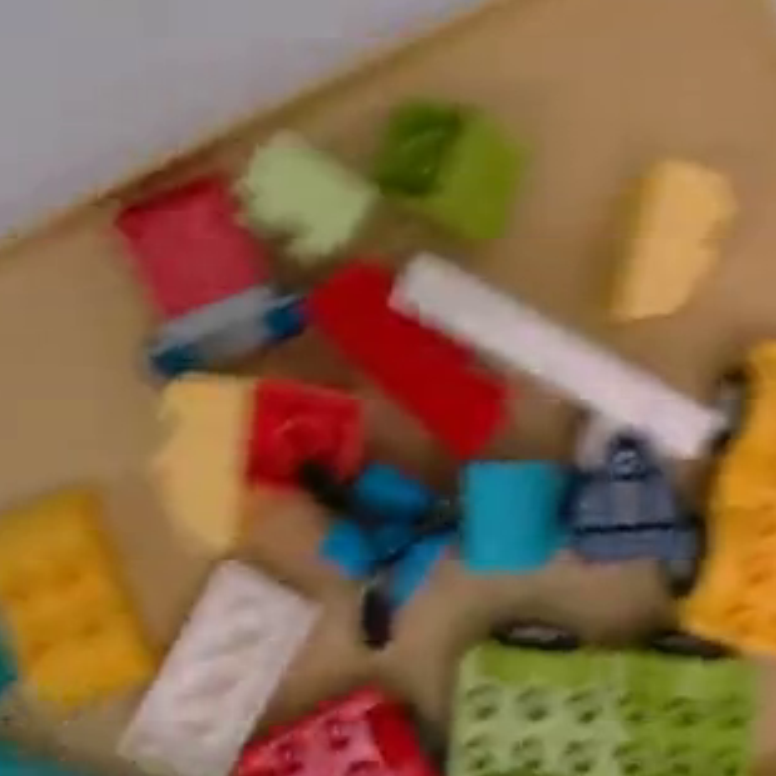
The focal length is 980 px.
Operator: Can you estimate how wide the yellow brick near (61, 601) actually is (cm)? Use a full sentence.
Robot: The yellow brick near (61, 601) measures 3.8cm across.
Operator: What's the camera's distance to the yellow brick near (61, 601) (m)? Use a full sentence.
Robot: Seen from the camera, the yellow brick near (61, 601) lies at a depth of 0.290m.
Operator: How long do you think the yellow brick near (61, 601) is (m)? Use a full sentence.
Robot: Measured along its longest side, the yellow brick near (61, 601) is about 0.064m.
